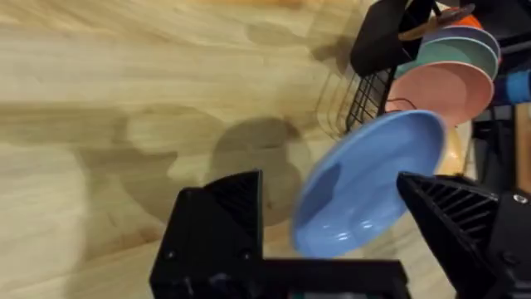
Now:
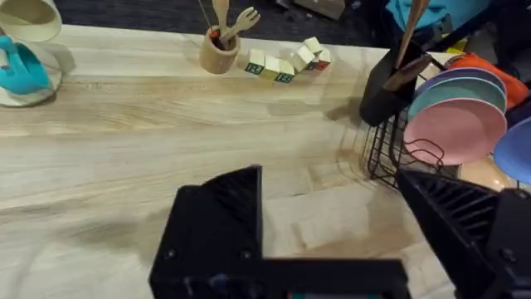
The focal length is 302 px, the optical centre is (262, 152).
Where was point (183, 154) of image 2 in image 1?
[130, 77]
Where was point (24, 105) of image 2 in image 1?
out of view
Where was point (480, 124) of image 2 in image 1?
[464, 93]
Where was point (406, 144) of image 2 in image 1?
[387, 102]
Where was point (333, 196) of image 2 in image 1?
[307, 151]
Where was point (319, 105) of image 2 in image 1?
[307, 38]
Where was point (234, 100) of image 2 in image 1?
[205, 10]
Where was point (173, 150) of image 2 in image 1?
[115, 70]
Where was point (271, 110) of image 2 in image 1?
[251, 35]
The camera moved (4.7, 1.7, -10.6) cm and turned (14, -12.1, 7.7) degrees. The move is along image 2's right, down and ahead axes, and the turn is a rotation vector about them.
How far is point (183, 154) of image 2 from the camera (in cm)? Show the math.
Same point in image 1: (130, 77)
Lens distortion: small
Corrected for the turn = (130, 77) rotated by (-14, 12.1, -7.7) degrees = (199, 167)
Parallax in x = 199 - 183 = 16 px
Pixels from centre = 199 - 262 = -63 px
Depth = (focal length * move right - pixels from centre * move ahead) / parallax = (302 * 4.7 - (-63) * (-10.6)) / 16 = (1419.4 - 667.8) / 16 = 751.6 / 16 = 47.0 cm
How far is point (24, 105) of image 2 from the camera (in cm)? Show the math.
Same point in image 1: out of view, so can't triangulate
Depth by eye ≈ 40.2 cm
